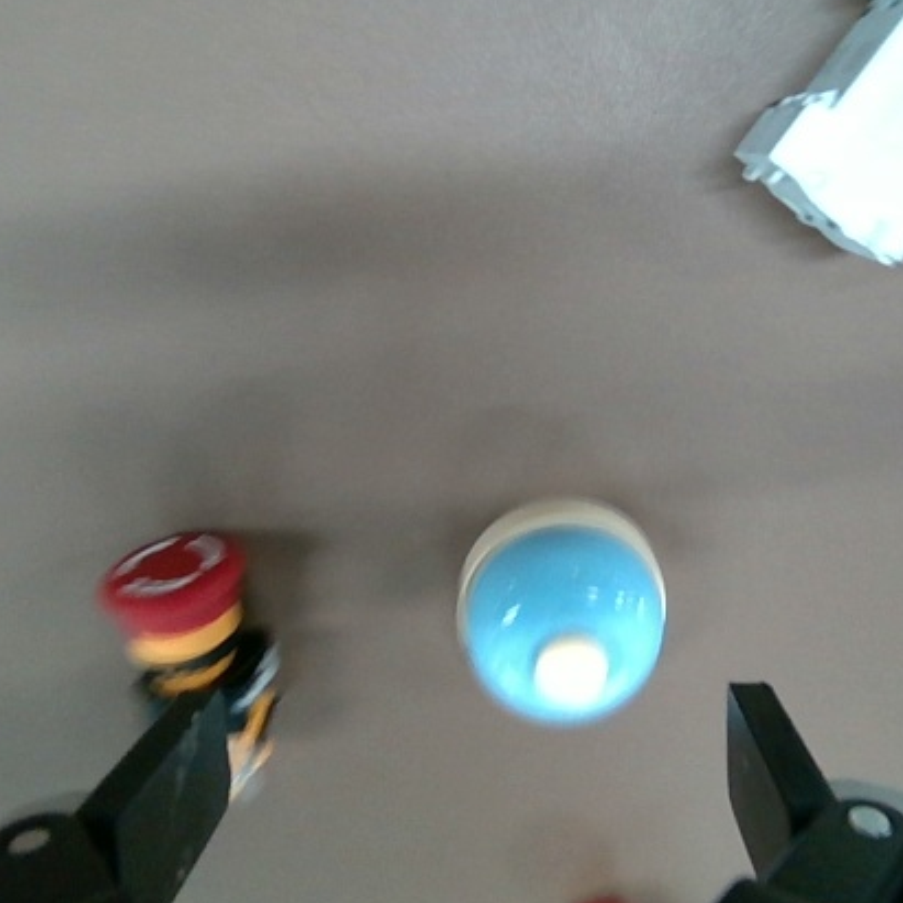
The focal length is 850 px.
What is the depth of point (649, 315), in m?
0.243
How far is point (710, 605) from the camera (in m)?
0.271
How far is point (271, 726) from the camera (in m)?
0.282
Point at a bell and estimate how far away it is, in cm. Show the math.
Pixel: (563, 609)
Opposite edges: (562, 499), (562, 723)
Size in pixels = 723 - 499 = 224 px
Physical size ≈ 6.4 cm
Distance = focal length * physical size / size in pixels = 850 * 6.4 / 224 = 24.3 cm
